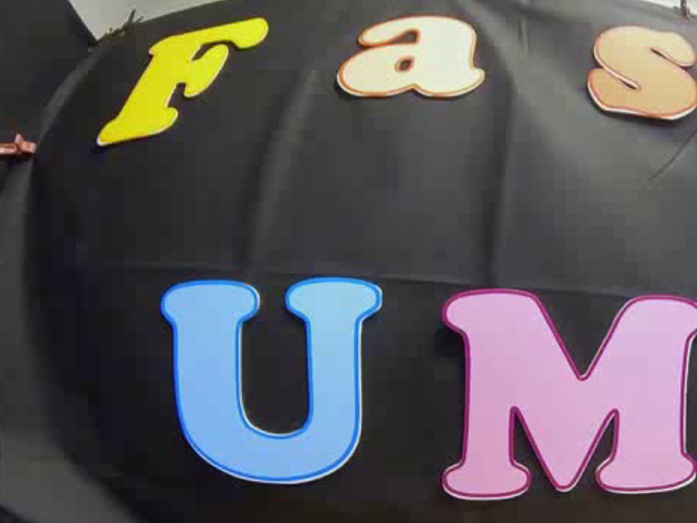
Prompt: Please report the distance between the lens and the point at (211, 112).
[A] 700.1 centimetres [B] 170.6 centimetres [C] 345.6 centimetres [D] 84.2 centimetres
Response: [D] 84.2 centimetres

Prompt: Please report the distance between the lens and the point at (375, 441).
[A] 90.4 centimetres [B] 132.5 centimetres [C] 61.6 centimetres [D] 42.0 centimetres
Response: [C] 61.6 centimetres

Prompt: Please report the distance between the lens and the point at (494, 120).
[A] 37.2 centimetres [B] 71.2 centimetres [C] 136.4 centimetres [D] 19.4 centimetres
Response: [B] 71.2 centimetres

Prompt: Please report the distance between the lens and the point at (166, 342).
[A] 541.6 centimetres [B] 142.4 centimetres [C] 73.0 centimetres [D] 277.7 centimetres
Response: [C] 73.0 centimetres

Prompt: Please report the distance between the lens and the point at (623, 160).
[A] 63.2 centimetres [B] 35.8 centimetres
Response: [A] 63.2 centimetres

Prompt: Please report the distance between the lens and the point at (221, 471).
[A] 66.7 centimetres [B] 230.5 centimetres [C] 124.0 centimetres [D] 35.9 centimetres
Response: [A] 66.7 centimetres

